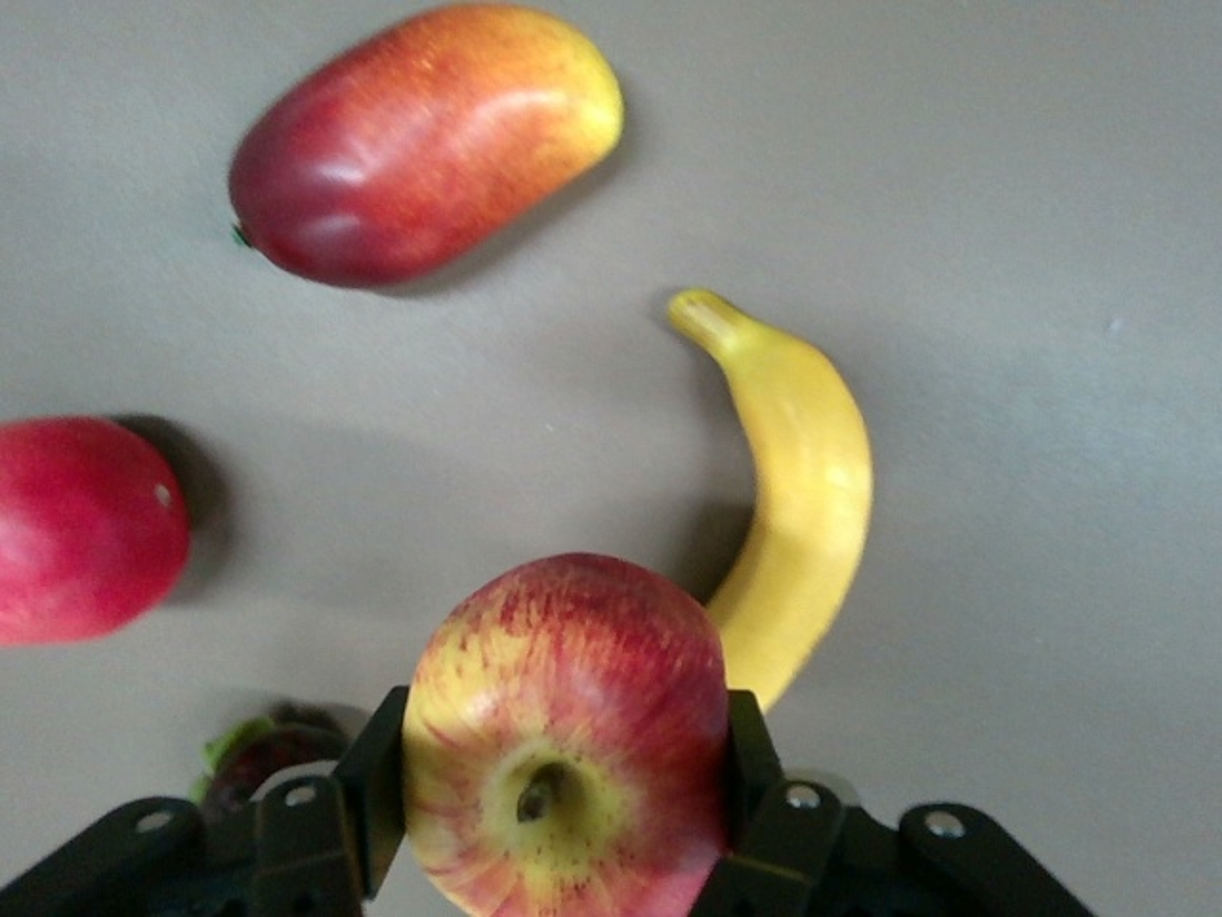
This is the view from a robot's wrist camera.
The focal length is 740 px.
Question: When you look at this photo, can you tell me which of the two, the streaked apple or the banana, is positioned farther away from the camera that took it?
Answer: The banana

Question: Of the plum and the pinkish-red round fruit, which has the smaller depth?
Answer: The pinkish-red round fruit

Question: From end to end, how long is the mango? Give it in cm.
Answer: 11.5 centimetres

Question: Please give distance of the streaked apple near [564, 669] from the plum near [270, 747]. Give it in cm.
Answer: 18.7 centimetres

